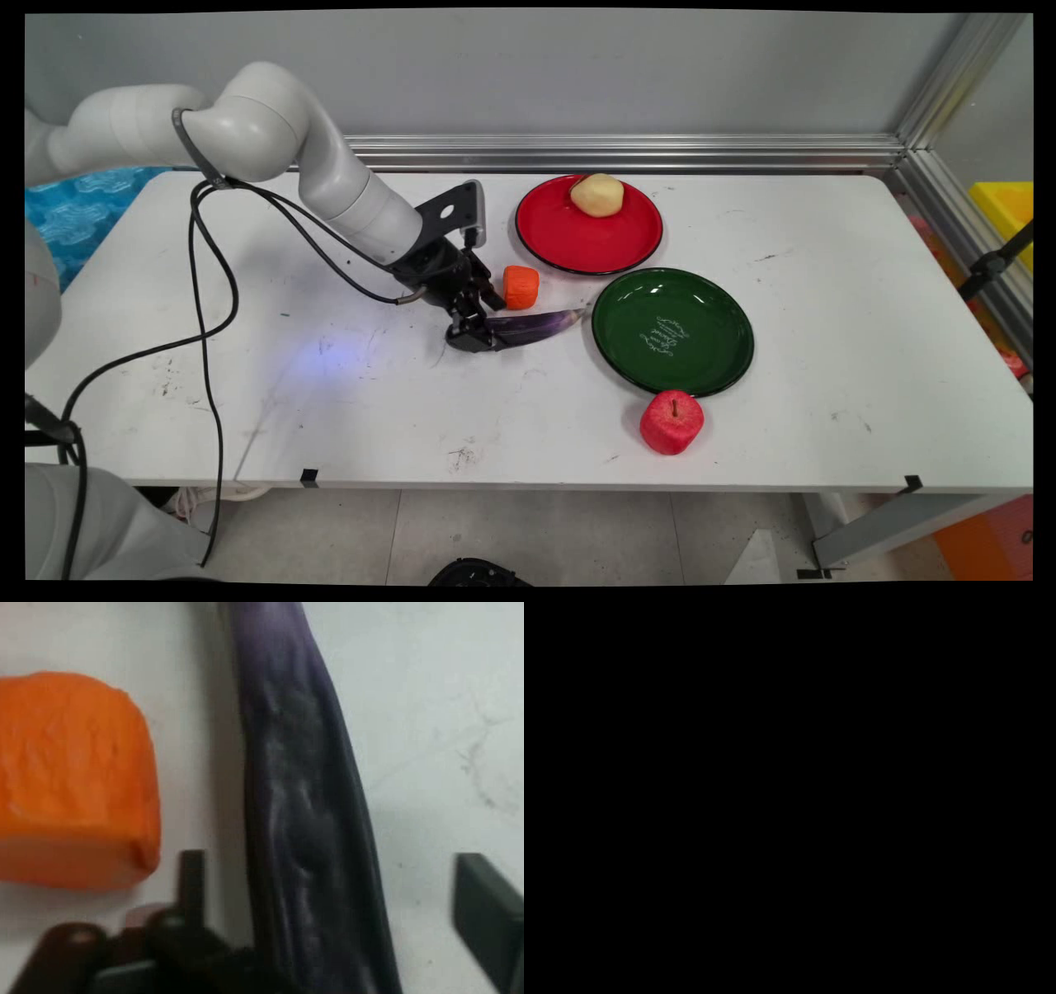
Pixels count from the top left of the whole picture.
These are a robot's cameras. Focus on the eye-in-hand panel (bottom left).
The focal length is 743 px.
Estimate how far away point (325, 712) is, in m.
0.216
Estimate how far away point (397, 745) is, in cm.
24.1
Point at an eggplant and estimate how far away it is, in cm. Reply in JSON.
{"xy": [294, 751], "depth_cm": 21.1}
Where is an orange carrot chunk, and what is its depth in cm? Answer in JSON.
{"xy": [49, 782], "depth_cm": 19.1}
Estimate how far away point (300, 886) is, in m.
0.196
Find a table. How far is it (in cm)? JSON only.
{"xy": [501, 662], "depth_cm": 24.8}
